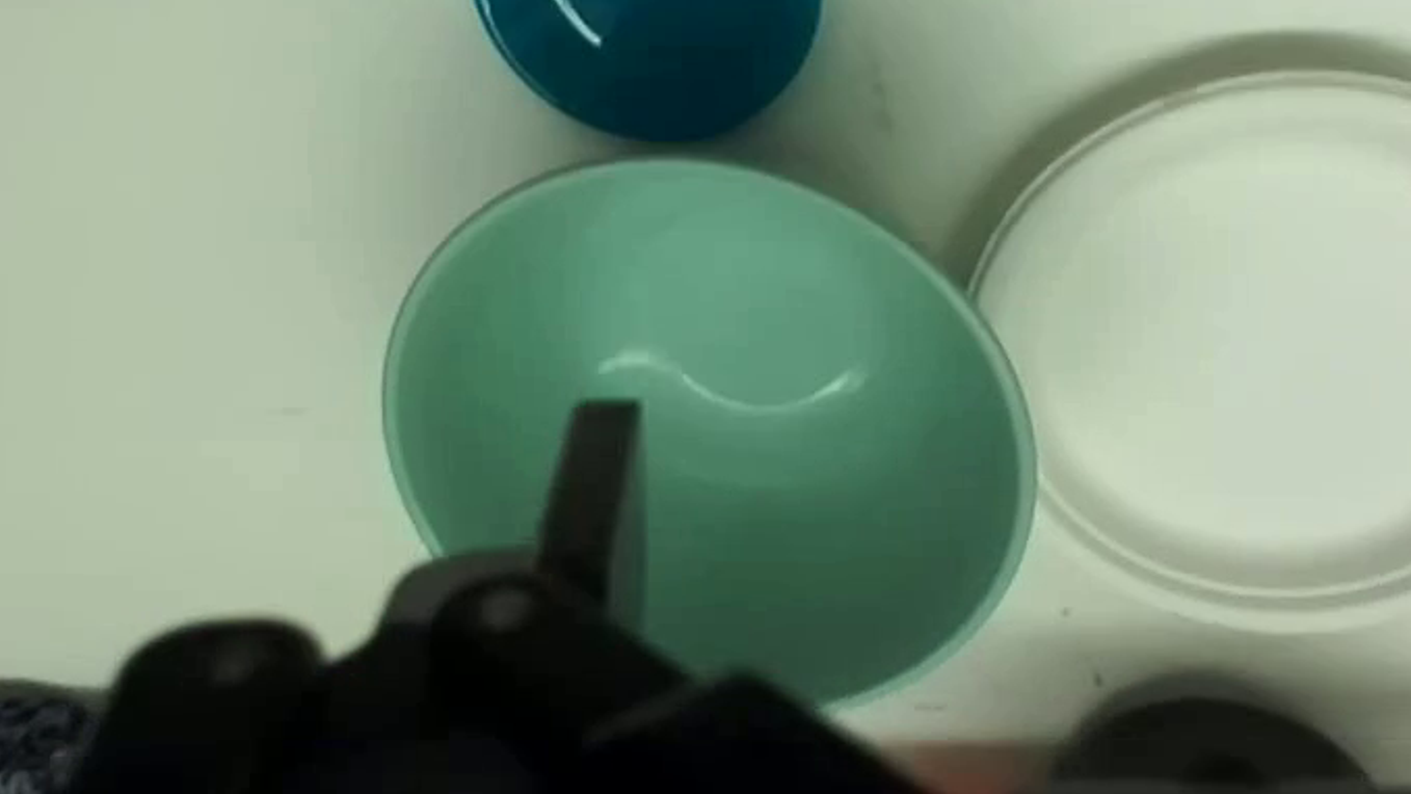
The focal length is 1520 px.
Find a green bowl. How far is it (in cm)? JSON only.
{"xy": [659, 281], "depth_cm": 44.3}
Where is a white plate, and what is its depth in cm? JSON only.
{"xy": [1306, 265], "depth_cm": 41.6}
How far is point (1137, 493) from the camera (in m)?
0.456
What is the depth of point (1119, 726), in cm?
49.0
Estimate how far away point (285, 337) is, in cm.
50.1
